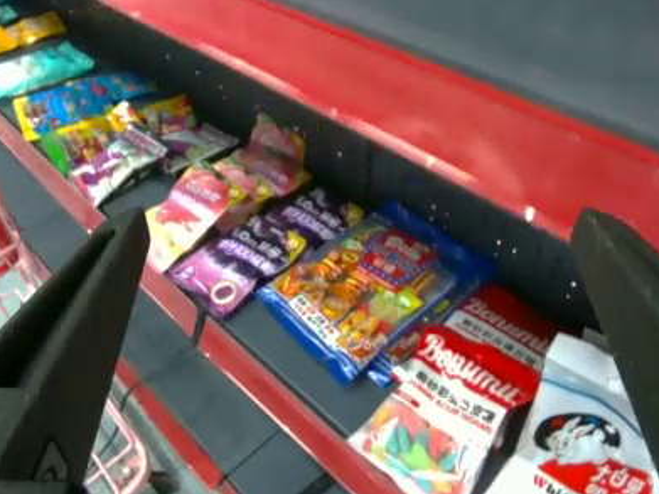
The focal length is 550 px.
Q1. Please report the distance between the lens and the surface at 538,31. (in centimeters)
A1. Somewhere near 26.1 centimeters.

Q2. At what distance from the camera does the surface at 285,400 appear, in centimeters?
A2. Maybe 58.8 centimeters.

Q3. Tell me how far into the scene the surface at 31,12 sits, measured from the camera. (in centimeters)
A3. Approximately 129.0 centimeters.

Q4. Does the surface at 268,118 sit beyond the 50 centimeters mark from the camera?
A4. Yes

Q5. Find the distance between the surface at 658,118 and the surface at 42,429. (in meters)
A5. Around 0.217 meters.

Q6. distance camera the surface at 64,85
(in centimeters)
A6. It's roughly 99.2 centimeters from the lens.

